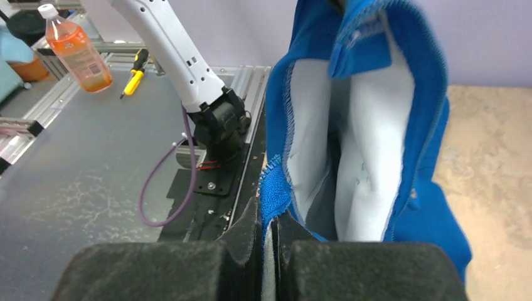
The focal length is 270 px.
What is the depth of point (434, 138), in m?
0.534
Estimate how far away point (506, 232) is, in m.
0.416
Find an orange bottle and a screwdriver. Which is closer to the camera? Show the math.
Orange bottle: pixel (69, 41), depth ≈ 64.9 cm
Screwdriver: pixel (137, 66), depth ≈ 78.2 cm
Compare the depths: 64.9 < 78.2
Answer: orange bottle
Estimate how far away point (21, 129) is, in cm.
66.1
